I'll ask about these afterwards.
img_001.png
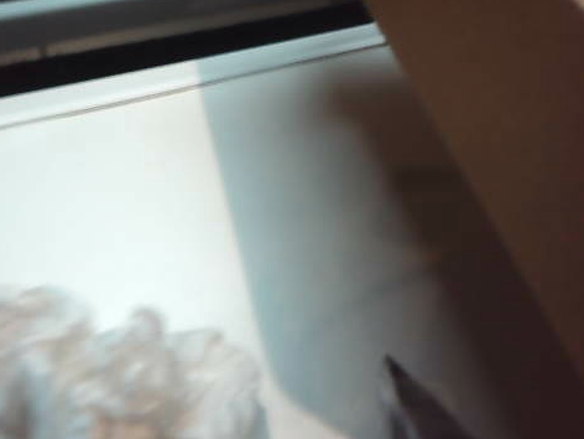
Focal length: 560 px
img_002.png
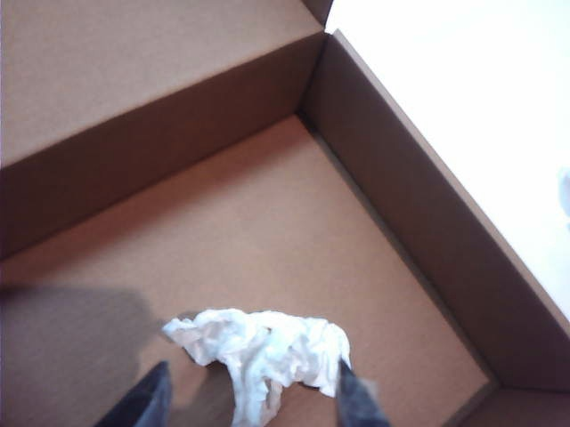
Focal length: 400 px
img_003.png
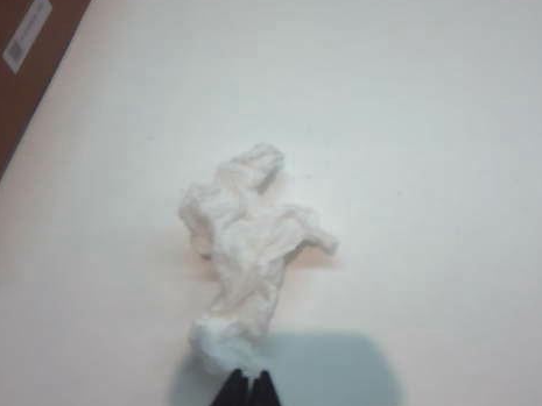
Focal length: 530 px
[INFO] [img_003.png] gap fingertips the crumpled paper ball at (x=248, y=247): 11 centimeters
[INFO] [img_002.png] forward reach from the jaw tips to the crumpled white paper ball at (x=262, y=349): 5 centimeters
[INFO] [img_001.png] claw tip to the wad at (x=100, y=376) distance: 6 centimeters
